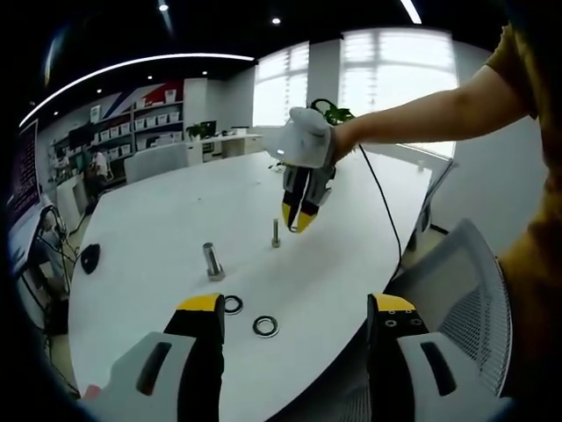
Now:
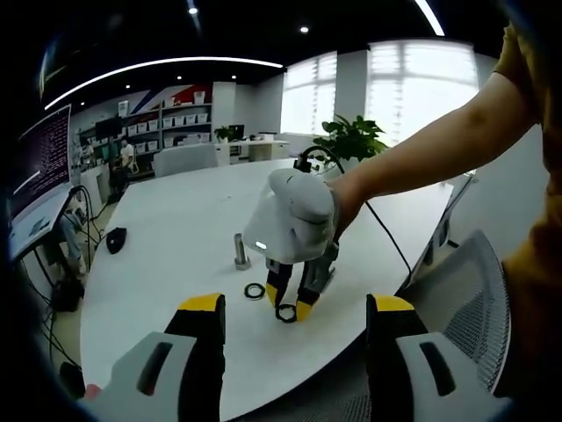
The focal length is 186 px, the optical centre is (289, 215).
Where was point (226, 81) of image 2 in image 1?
[198, 77]
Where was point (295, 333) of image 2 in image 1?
[281, 345]
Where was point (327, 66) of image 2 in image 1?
[299, 56]
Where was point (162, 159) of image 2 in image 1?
[135, 163]
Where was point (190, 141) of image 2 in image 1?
[162, 141]
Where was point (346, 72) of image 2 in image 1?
[318, 62]
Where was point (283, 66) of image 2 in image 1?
[254, 59]
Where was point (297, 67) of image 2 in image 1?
[268, 59]
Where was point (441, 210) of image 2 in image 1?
[422, 196]
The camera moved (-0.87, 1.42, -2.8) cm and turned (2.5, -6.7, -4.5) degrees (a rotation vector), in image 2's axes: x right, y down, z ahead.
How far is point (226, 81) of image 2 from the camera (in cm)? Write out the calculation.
Same point in image 1: (198, 77)
Lens distortion: too large to triangulate
Depth by eye ≈ 459.3 cm
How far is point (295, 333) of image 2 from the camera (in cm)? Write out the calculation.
Same point in image 1: (281, 345)
Lens distortion: too large to triangulate
Depth by eye ≈ 21.8 cm
